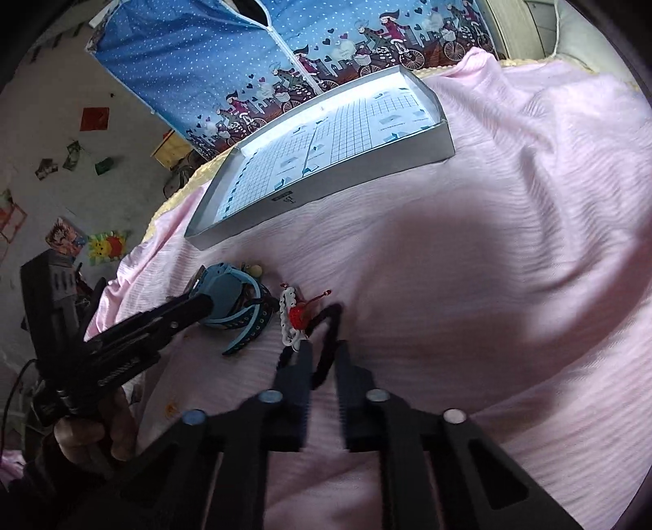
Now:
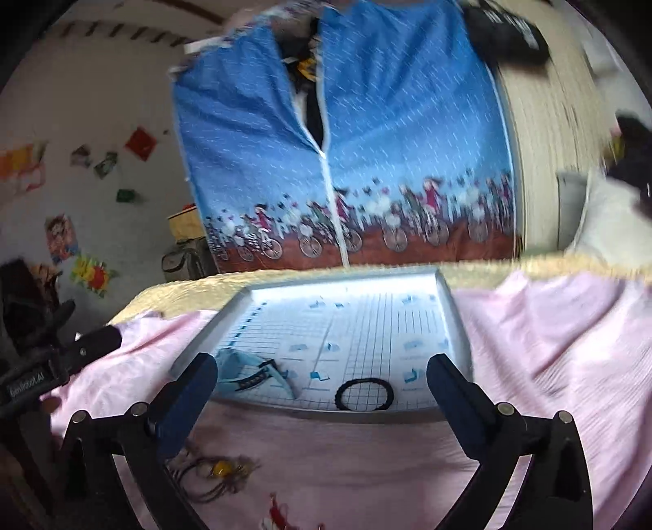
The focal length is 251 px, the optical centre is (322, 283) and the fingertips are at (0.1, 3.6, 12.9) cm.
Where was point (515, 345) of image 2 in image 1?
[489, 96]
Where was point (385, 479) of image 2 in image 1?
[382, 214]
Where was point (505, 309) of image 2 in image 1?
[476, 79]
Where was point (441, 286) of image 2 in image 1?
[407, 75]
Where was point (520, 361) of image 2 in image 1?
[498, 103]
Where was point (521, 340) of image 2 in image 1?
[495, 93]
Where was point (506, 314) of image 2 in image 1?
[477, 82]
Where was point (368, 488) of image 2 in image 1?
[367, 228]
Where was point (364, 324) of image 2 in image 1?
[342, 122]
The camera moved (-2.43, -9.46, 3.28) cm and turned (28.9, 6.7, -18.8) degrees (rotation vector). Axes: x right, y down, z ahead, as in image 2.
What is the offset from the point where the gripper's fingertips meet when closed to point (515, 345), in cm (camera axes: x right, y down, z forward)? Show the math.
Match in image 1: (489, 96)
Lens distortion: too large to triangulate
Depth: about 19.7 cm
Right of the camera: about 20.0 cm
Down from the camera: about 6.3 cm
From the fingertips = (right, down, depth) - fingertips = (20.0, 6.3, 19.7) - (0.1, 3.6, 12.9) = (19.9, 2.7, 6.8) cm
Would closing now pinch that exact spot? no
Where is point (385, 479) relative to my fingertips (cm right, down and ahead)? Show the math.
Match in image 1: (382, 214)
Lens distortion: too large to triangulate
Depth: about 14.3 cm
Right of the camera: about 4.8 cm
Down from the camera: about 14.8 cm
From the fingertips = (right, down, depth) - fingertips = (4.8, 14.8, 14.3) - (0.1, 3.6, 12.9) = (4.7, 11.2, 1.4) cm
Would closing now pinch that exact spot? no
